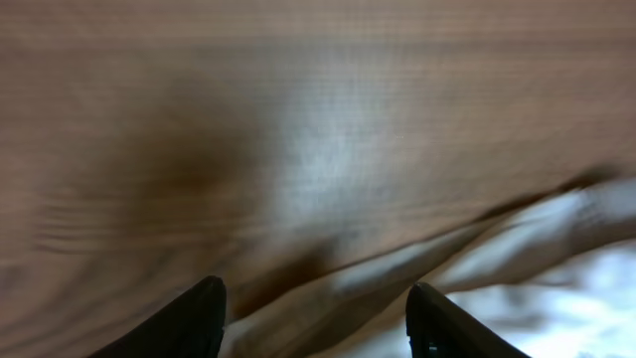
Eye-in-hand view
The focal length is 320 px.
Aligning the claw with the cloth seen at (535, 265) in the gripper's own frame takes 0.116 m to the right and 0.044 m down.
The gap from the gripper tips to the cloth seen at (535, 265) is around 0.139 m.
